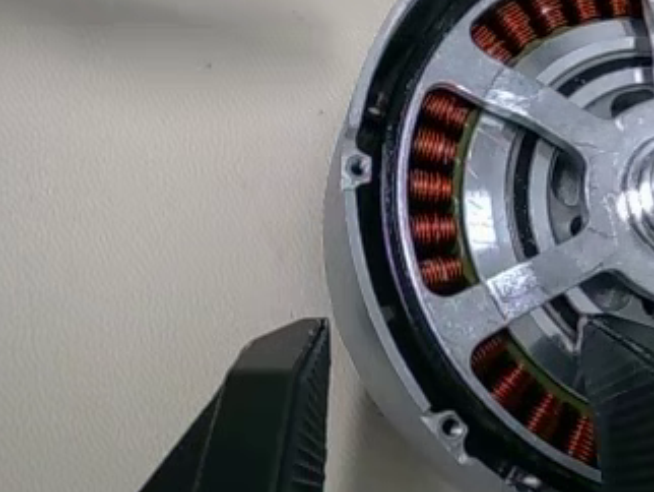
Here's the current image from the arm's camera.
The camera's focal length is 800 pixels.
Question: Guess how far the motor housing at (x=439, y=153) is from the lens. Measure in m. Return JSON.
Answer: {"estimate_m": 0.11}

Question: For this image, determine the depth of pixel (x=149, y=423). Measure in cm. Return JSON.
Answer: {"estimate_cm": 12}

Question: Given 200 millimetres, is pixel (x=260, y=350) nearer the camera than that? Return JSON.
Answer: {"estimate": true}

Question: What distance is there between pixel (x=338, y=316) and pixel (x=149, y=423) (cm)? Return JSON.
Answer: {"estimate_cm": 3}

